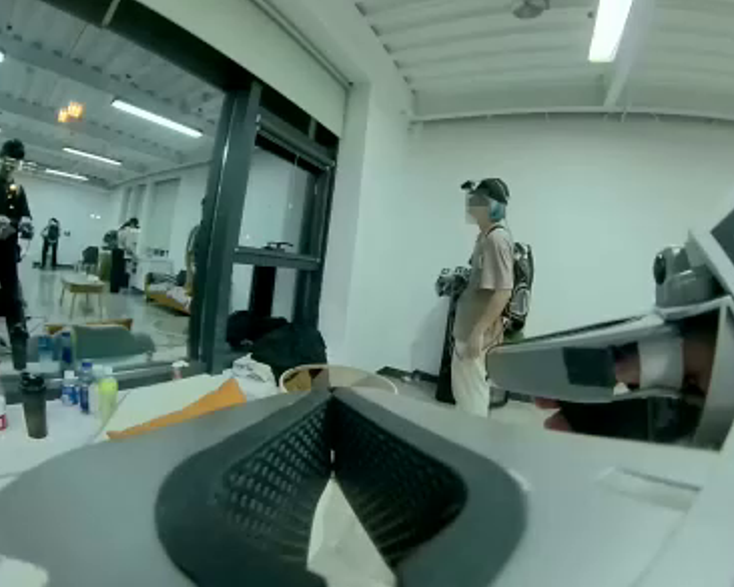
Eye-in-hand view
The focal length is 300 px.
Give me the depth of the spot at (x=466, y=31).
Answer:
Approx. 1.66 m
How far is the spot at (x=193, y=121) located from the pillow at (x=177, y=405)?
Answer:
Approx. 3.72 m
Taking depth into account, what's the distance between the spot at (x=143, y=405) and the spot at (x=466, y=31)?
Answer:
Approx. 2.78 m
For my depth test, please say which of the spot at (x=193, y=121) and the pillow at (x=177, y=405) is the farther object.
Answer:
The spot at (x=193, y=121)
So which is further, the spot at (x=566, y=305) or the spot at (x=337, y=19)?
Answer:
The spot at (x=566, y=305)
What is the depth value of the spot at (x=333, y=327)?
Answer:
Approx. 2.21 m
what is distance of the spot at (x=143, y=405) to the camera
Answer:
Approx. 0.80 m
